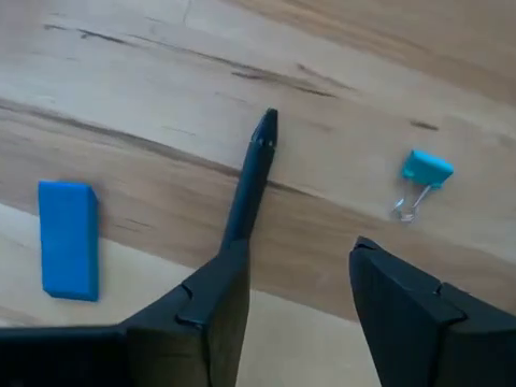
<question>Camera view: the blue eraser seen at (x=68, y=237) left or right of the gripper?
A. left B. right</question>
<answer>A. left</answer>
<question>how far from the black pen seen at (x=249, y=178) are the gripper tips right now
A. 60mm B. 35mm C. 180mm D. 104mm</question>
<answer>B. 35mm</answer>
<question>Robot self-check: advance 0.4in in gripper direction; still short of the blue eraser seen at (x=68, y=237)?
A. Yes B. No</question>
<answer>A. Yes</answer>
